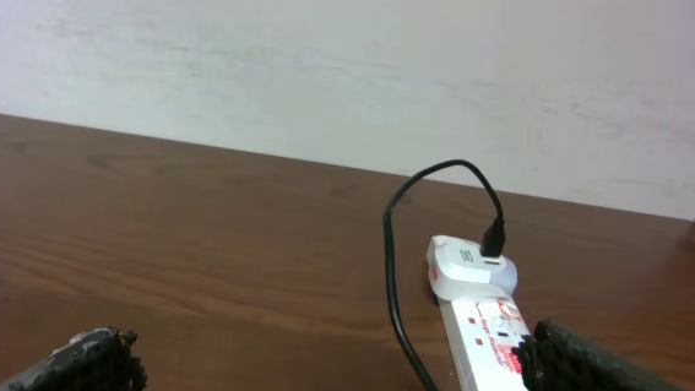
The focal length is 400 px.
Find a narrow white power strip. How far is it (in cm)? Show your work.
Pixel: (473, 280)
Endpoints: (450, 345), (528, 329)
Apparent size = √((528 − 450)² + (345 − 329)²) = 80 px
Actual size ≈ 6.5 cm
Depth = focal length × actual size / apparent size = 400 × 6.5 / 80 = 32.5 cm
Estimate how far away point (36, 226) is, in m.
0.399
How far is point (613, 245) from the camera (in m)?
0.525
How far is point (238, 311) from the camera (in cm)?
33.5
